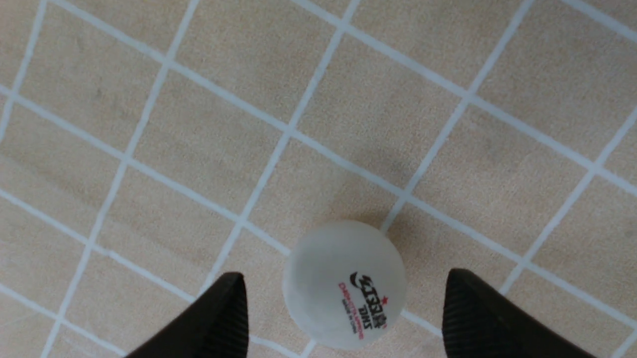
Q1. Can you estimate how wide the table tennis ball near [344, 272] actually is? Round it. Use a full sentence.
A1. Width-wise, the table tennis ball near [344, 272] comes in at 0.04m.

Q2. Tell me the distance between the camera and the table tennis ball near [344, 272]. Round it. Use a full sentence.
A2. The estimated depth of the table tennis ball near [344, 272] from the camera is 0.13m.

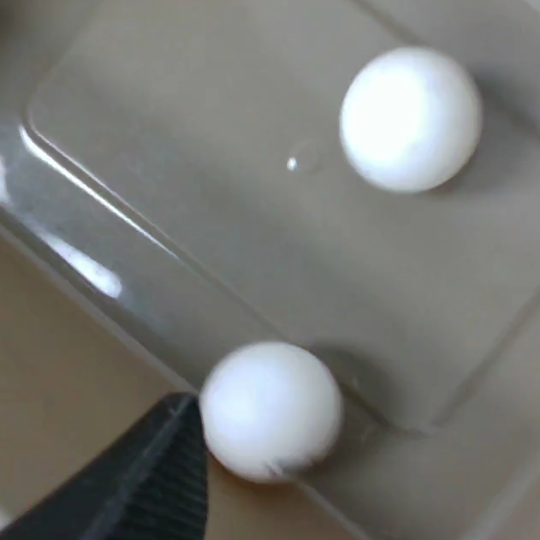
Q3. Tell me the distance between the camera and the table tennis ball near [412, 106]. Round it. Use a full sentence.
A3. The estimated depth of the table tennis ball near [412, 106] from the camera is 0.21m.

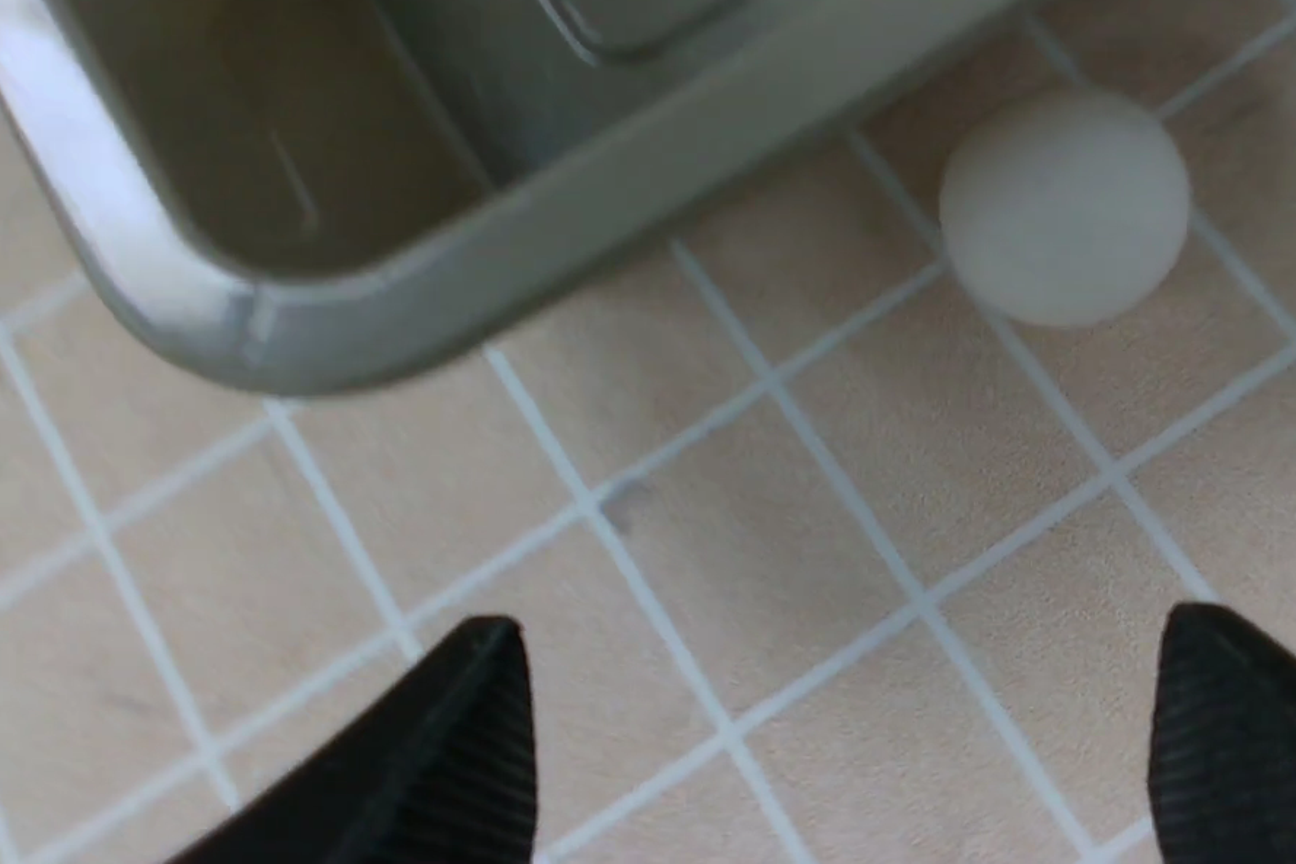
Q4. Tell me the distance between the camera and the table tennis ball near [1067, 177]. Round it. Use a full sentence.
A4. The estimated depth of the table tennis ball near [1067, 177] from the camera is 0.20m.

